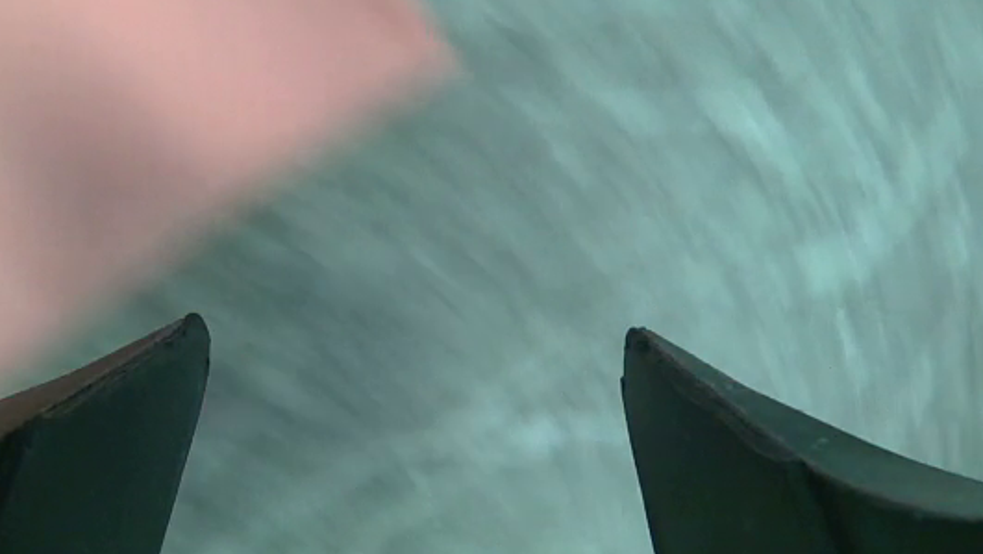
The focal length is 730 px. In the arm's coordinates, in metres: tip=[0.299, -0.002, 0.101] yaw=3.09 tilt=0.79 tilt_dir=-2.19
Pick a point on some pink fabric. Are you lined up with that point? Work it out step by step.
Pink fabric: pixel (124, 8)
Spot straight below the gripper: (285, 249)
Offset right in the image ≈ -0.041 m
Offset up in the image ≈ 0.071 m
Image right, in the arm's axes = (cos(yaw), sin(yaw)) = (cos(3.09), sin(3.09)) = (-0.999, 0.052)
Image up, in the arm's axes = (-sin(yaw), cos(yaw)) = (-0.052, -0.999)
Move = offset right × image right + offset up × image up = -0.041 × (-0.999, 0.052) + 0.071 × (-0.052, -0.999) = (0.037, -0.073) m
Goal = tip + move = (0.299, -0.002) + (0.037, -0.073) = (0.336, -0.075) m
Length of the move = √(0.037² + (-0.073)²) = 0.082 m
Lined up (within 0.02 m)? 0.082 ≥ 0.02, so no
